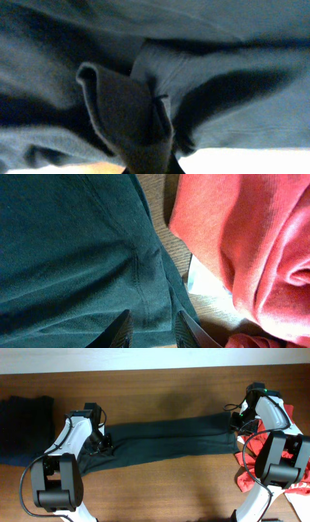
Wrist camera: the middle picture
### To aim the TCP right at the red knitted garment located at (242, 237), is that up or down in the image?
up

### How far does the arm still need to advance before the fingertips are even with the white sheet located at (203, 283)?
1.5 inches

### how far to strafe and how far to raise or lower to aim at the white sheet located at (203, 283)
right by 1.6 inches, up by 0.0 inches

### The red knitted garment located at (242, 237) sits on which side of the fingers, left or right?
right

